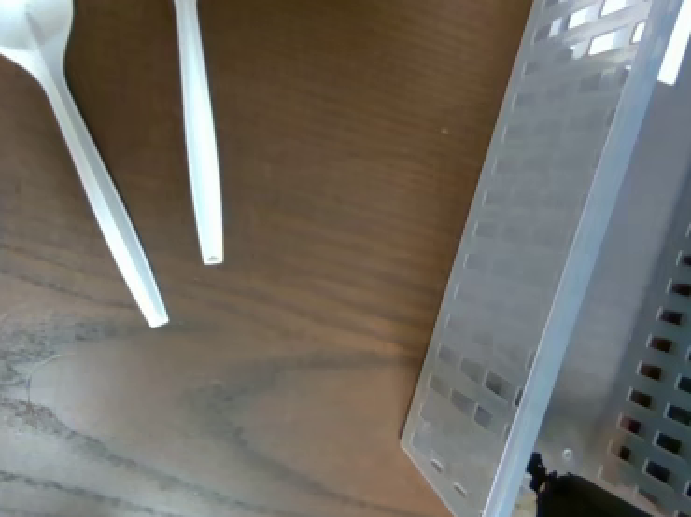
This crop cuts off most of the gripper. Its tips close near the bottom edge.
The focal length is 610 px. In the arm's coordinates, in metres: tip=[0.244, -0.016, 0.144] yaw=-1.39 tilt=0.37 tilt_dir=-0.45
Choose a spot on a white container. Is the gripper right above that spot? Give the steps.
White container: at (637, 349)
Where the gripper would land: (168, 313)
Offset right in the image ~ 0.223 m
Offset up in the image ~ -0.024 m
Image right, in the arm's axes = (cos(yaw), sin(yaw)) = (cos(-1.39), sin(-1.39)) = (0.180, -0.984)
Image up, in the arm's axes = (-sin(yaw), cos(yaw)) = (0.984, 0.180)
Move = offset right * image right + offset up * image up = 0.223 * (0.180, -0.984) + (-0.024) * (0.984, 0.180) = (0.017, -0.224) m
New position = tip + move = (0.244, -0.016) + (0.017, -0.224) = (0.261, -0.240) m
Distance to move = sqrt(0.017**2 + (-0.224)**2) = 0.225 m
Lined up (within 0.02 m)? 0.225 >= 0.02, so no
